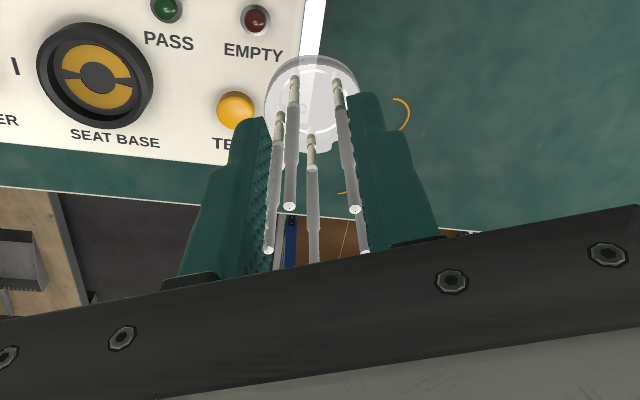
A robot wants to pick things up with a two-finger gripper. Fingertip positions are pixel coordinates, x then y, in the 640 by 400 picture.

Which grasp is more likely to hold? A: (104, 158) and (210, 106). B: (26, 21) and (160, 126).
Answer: B

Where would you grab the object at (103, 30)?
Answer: [[30, 17], [159, 126]]

